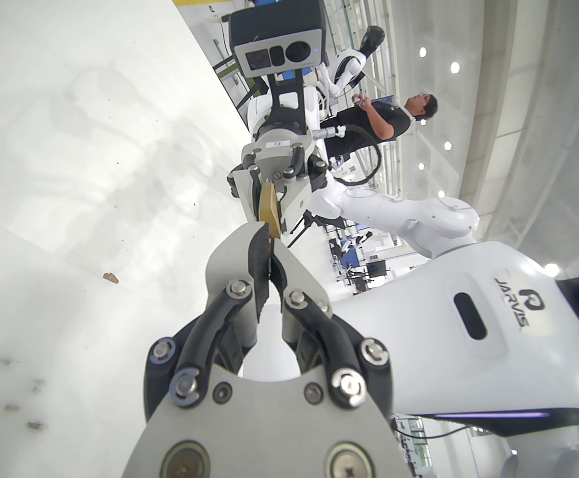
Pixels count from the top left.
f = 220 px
### Can you tell how far point (344, 88) is from the camera, in feet? Leave out the unit.
6.8

### Can you tell how far point (486, 37) is from the camera, in feet? Leave out the unit.
9.1

### Can you tell how far point (379, 61) is from the camera, in feet? Leave out the unit.
14.4

